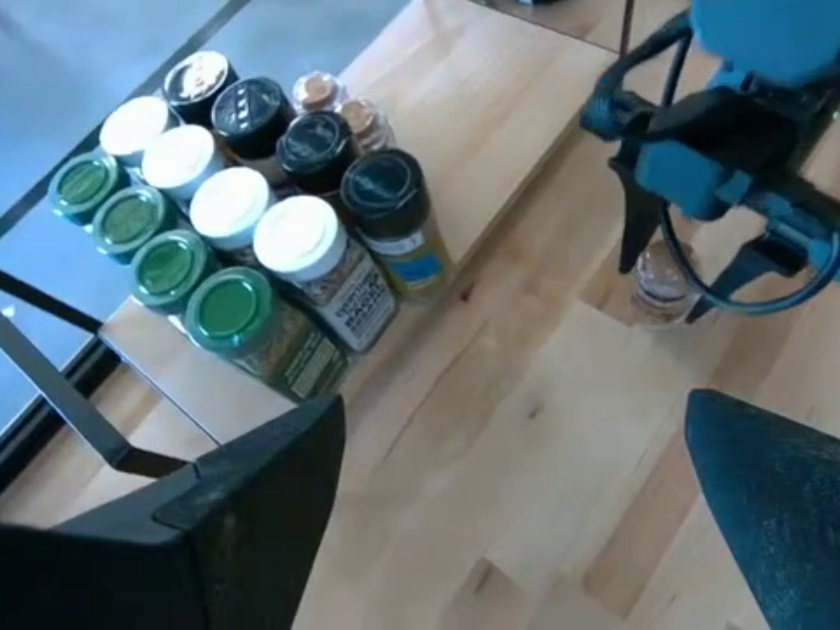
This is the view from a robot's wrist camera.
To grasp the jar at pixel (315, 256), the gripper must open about 0.038 m.
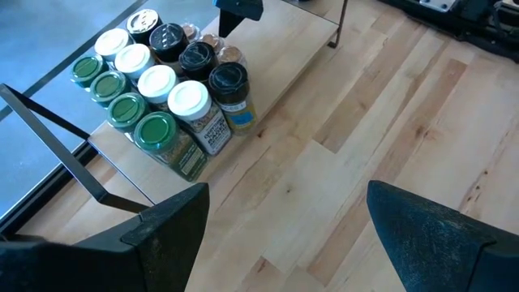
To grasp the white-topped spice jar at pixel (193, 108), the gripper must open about 0.039 m.
